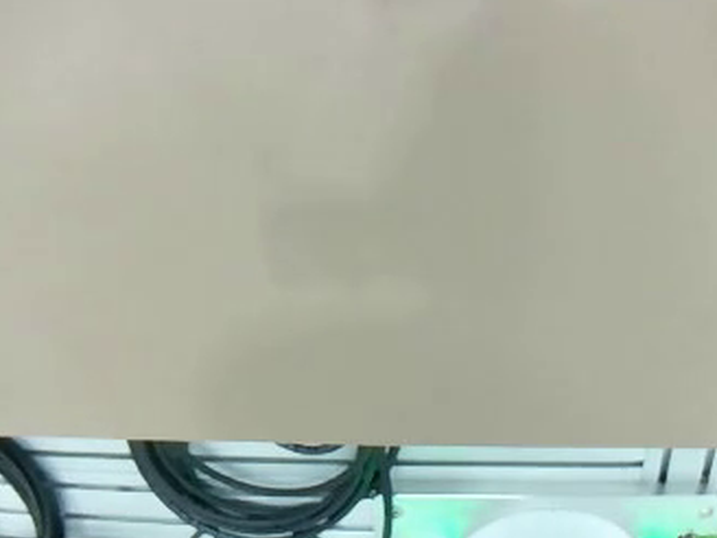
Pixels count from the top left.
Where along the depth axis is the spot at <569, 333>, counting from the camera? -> 290mm
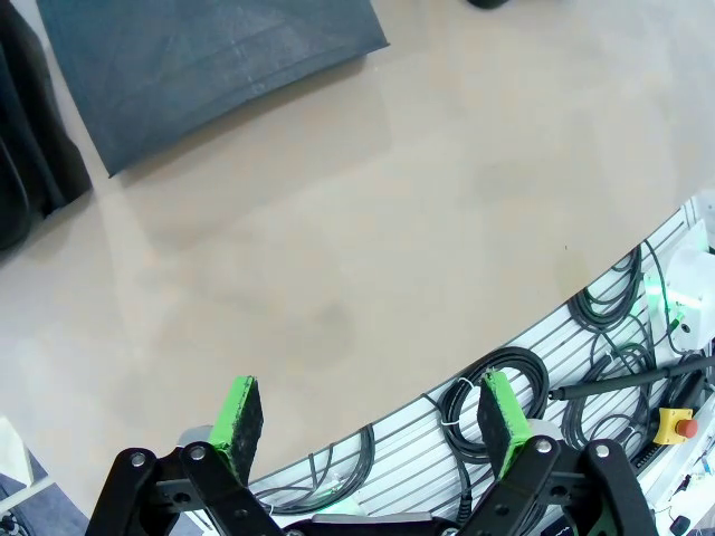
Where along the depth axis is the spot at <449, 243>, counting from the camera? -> 344mm
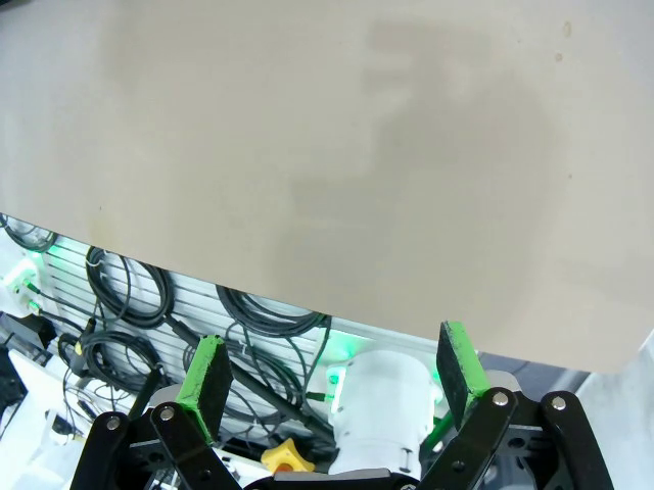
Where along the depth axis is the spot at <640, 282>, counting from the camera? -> 254mm
